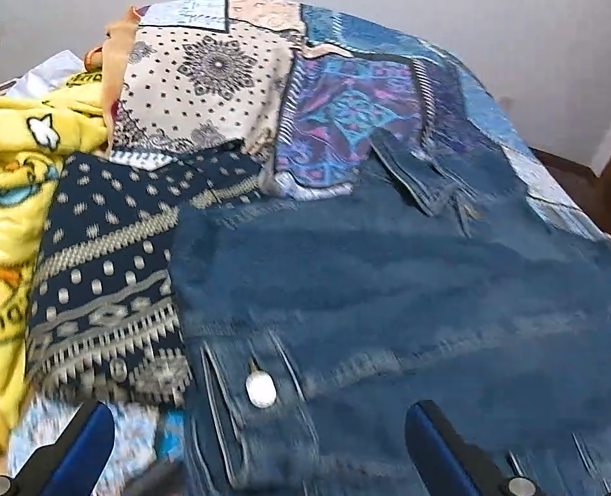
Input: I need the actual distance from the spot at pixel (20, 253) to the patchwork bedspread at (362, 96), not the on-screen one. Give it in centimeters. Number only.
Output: 44.5
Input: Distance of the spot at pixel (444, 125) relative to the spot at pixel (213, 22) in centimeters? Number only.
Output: 35.2
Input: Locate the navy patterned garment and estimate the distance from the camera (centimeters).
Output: (111, 271), 26.9 cm
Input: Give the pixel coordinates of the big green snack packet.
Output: No big green snack packet in view.
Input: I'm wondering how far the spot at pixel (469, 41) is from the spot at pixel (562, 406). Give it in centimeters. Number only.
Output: 153.9
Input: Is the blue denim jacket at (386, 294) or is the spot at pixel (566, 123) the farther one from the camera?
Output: spot at pixel (566, 123)
